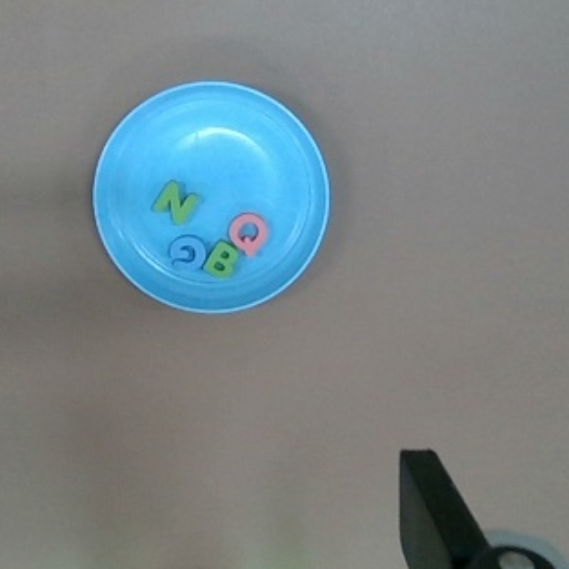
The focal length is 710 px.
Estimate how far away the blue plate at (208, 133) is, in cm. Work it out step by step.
Actual span ~ 19.8 cm
Opposite edges: (128, 115), (294, 281)
Apparent span = sqrt((294 - 128)**2 + (281 - 115)**2) = 235 px
Distance from the camera = focal length * actual span / apparent span = 710 * 19.8 / 235 = 59.8 cm
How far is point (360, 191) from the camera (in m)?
0.614
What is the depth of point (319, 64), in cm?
59.2
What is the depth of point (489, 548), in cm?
11.4
